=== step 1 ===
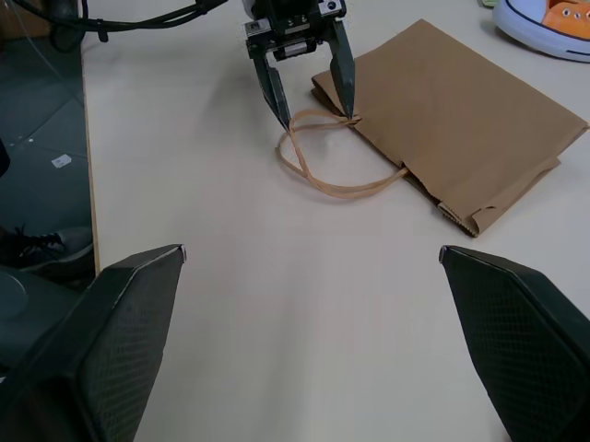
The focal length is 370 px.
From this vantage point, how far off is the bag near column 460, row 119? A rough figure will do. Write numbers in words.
three hundred fifteen millimetres
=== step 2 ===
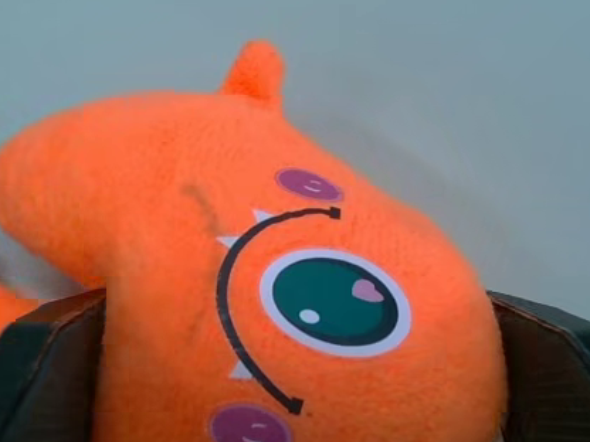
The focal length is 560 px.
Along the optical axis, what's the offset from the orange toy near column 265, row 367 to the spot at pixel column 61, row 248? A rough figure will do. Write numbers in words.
twenty-eight millimetres
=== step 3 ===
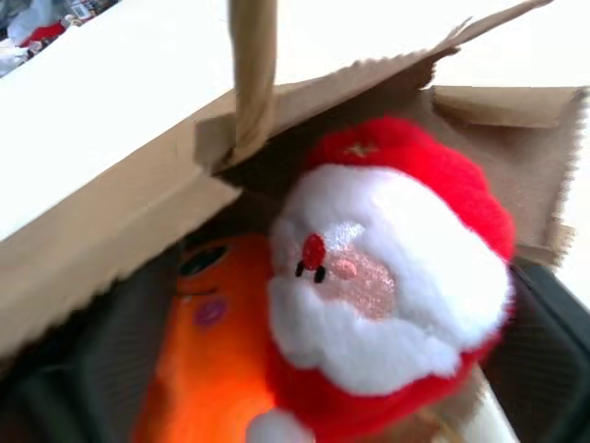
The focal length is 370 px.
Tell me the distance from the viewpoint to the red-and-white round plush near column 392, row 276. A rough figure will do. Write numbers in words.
seventy-two millimetres
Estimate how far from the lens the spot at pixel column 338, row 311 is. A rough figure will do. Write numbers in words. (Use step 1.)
two hundred thirty-three millimetres
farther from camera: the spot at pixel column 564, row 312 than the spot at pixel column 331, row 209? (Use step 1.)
nope
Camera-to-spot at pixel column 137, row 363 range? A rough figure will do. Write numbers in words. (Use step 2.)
seventy-eight millimetres
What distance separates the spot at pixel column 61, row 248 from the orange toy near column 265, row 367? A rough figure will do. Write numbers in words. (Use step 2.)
fifty-one millimetres
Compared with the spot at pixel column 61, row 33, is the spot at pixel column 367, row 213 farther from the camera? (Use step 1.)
nope
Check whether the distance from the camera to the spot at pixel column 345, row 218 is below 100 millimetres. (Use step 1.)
nope
